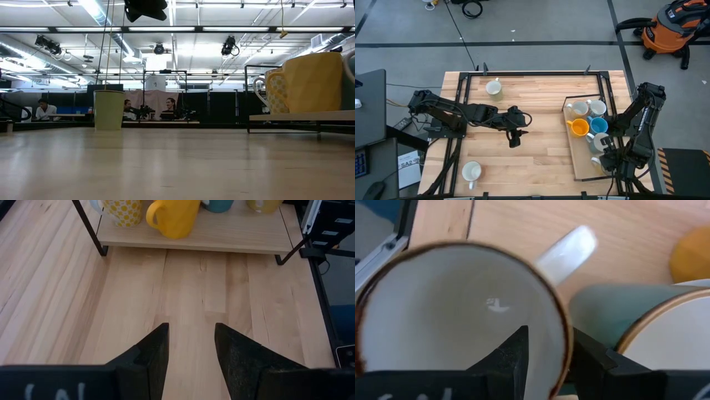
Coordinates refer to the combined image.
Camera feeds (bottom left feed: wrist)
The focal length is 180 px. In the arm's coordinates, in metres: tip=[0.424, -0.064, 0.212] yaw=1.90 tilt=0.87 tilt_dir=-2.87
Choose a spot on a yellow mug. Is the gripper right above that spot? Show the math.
Yellow mug: pixel (172, 216)
Where the gripper would land: (175, 378)
Offset right in the image: about -0.015 m
Offset up in the image: about 0.243 m
Image right, in the arm's axes = (cos(yaw), sin(yaw)) = (cos(1.90), sin(1.90)) = (-0.323, 0.946)
Image up, in the arm's axes = (-sin(yaw), cos(yaw)) = (-0.946, -0.323)
Move = offset right * image right + offset up * image up = -0.015 * (-0.323, 0.946) + 0.243 * (-0.946, -0.323) = (-0.225, -0.093) m
Goal = tip + move = (0.424, -0.064) + (-0.225, -0.093) = (0.199, -0.157) m
Length of the move = sqrt((-0.225)^2 + (-0.093)^2) = 0.243 m
Lined up (within 0.02 m)? 0.243 >= 0.02, so no
